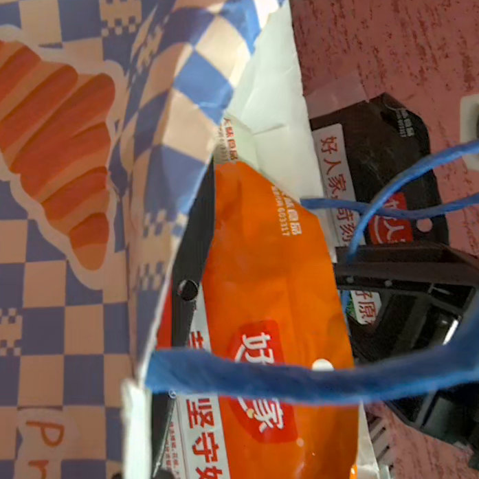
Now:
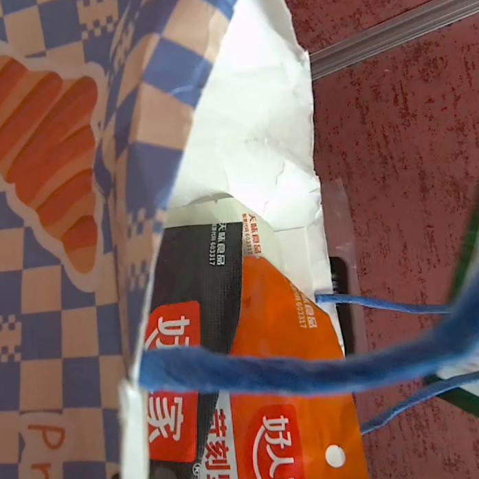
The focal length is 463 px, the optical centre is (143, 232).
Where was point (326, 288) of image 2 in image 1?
[314, 187]
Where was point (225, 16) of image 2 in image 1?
moved
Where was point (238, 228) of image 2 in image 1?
hidden
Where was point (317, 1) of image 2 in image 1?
out of view
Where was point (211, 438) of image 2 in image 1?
hidden
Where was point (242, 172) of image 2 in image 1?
hidden
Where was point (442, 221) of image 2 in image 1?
out of view
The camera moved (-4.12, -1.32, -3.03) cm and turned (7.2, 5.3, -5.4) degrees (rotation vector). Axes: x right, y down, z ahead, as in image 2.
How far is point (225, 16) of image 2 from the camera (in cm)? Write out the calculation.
Match in image 1: it moved, so can't triangulate
Estimated depth ≈ 9.9 cm
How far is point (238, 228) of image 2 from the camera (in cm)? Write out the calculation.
Match in image 1: hidden, so can't triangulate
Estimated depth ≈ 25.5 cm
